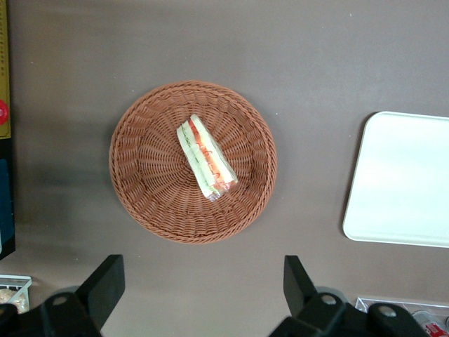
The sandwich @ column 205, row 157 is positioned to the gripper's left.
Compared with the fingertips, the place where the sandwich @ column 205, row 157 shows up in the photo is higher.
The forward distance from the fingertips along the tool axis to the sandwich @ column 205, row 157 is 0.278 m.
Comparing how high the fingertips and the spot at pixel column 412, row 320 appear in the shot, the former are higher.
